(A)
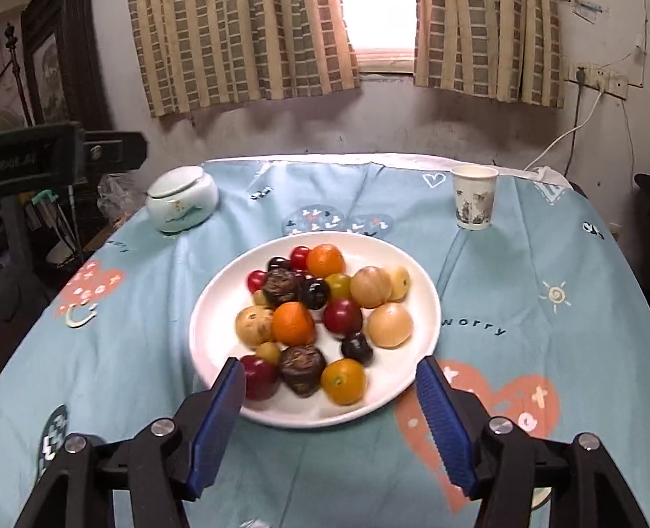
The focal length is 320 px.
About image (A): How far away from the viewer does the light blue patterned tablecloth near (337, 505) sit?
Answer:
195 millimeters
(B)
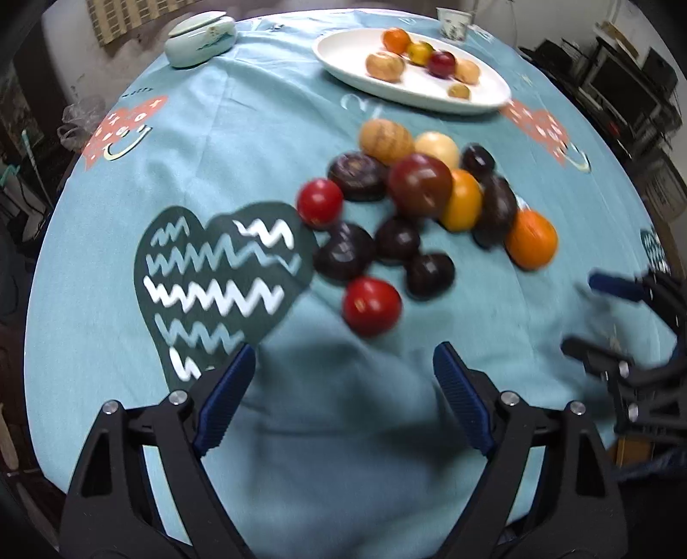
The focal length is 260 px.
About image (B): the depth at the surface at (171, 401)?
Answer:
65 millimeters
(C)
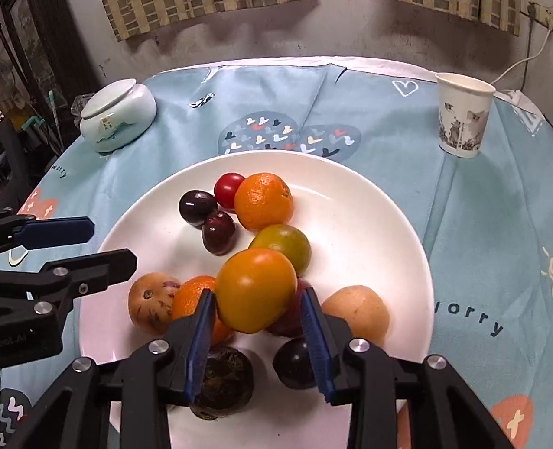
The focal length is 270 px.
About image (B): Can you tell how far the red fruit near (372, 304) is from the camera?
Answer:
125 millimeters
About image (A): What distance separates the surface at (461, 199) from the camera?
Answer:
417 millimeters
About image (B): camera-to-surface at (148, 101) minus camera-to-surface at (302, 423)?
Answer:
118 millimeters
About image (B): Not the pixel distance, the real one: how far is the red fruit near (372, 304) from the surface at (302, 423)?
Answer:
73 millimeters
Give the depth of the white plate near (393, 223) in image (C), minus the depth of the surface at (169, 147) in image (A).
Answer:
-1145 millimeters
